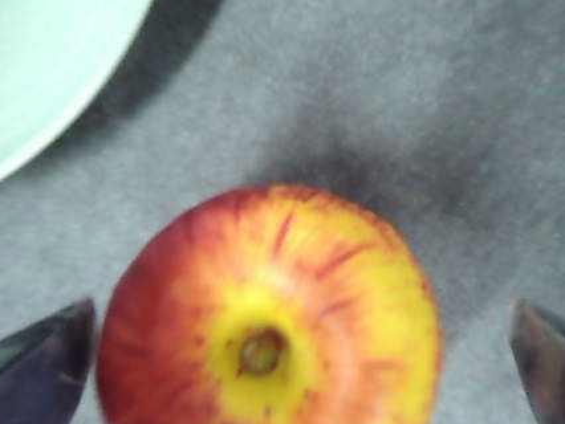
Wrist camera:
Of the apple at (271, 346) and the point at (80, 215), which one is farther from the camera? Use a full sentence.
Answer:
Between the point at (80, 215) and the apple at (271, 346), the greater distance from the camera belongs to the point at (80, 215).
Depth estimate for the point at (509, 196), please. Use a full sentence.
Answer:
Relative to the camera, the point at (509, 196) sits at a depth of 0.16 meters.
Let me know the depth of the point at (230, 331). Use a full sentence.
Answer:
The camera sees the point at (230, 331) at a depth of 0.11 meters.
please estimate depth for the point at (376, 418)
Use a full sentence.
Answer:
The range from the camera to the point at (376, 418) is 0.10 meters.
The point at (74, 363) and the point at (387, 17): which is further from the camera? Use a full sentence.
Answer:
Between the point at (74, 363) and the point at (387, 17), the object deeper in the scene is the point at (387, 17).
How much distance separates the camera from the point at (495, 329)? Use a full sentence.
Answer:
The point at (495, 329) lies at roughly 0.17 meters from the camera.
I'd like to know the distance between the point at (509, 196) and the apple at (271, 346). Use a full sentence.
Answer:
The segment joining the point at (509, 196) and the apple at (271, 346) has a length of 0.09 meters.
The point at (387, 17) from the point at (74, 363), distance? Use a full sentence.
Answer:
The direct distance between the point at (387, 17) and the point at (74, 363) works out to 0.12 meters.
